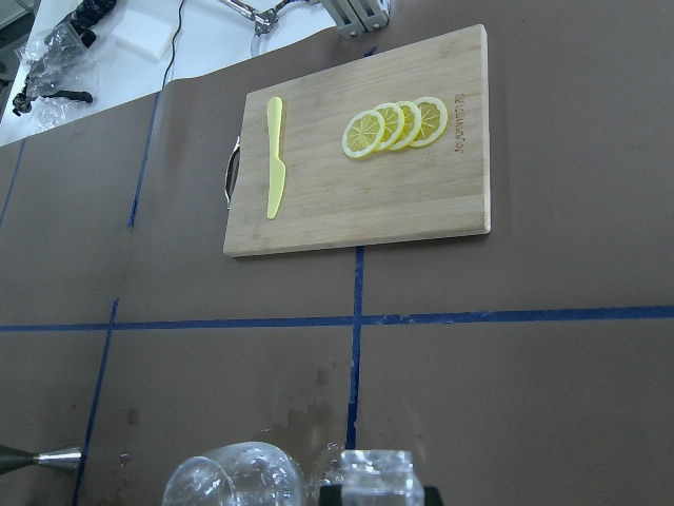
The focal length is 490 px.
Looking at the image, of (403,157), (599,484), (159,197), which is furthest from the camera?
(159,197)

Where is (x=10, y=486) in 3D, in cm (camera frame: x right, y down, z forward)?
(-48.2, 34.5, 71.0)

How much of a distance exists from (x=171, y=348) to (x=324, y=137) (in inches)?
13.25

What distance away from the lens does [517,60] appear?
1.699 ft

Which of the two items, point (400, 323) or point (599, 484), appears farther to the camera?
point (400, 323)

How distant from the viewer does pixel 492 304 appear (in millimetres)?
455

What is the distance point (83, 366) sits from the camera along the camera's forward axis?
71.0 cm

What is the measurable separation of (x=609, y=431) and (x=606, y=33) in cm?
37.4

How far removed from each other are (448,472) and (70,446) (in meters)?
0.53

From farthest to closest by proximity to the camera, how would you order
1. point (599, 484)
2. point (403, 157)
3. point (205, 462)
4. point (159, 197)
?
1. point (159, 197)
2. point (403, 157)
3. point (599, 484)
4. point (205, 462)

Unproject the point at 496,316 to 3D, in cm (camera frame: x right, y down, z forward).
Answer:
(14.6, 6.0, 45.1)

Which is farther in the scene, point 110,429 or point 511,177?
point 110,429

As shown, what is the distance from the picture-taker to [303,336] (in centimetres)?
54.4

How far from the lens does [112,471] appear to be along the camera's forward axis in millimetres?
622

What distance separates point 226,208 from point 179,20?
2.042 feet

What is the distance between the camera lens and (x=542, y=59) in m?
0.50

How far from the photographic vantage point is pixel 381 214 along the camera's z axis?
0.52 m

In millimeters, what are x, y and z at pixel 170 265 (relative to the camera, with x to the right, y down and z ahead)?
(-236, 19, 685)

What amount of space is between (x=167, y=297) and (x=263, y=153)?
237 mm

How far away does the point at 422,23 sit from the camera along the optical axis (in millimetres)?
590

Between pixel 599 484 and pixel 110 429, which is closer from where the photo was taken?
pixel 599 484

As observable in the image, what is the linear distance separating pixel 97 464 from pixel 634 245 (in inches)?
26.53

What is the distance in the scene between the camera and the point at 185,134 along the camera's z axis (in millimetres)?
755
